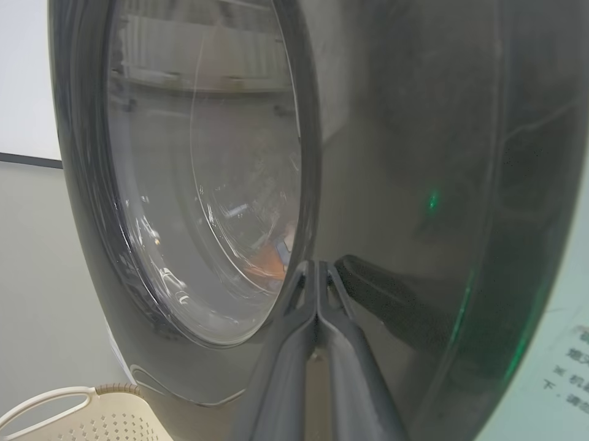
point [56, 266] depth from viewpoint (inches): 29.9
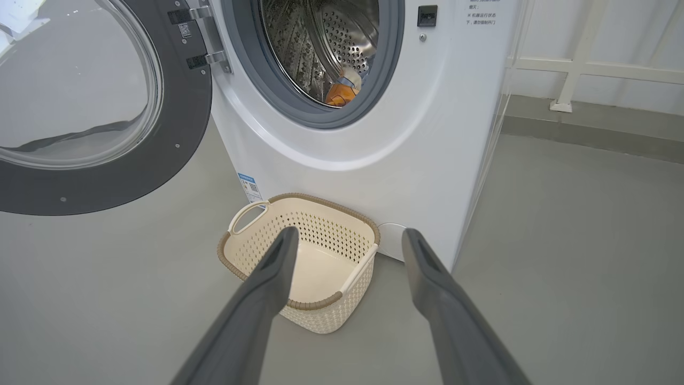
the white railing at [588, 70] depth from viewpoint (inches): 30.8
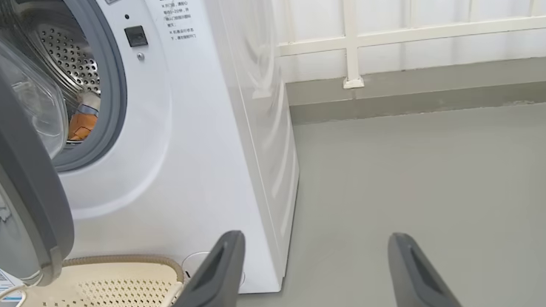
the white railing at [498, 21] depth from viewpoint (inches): 41.5
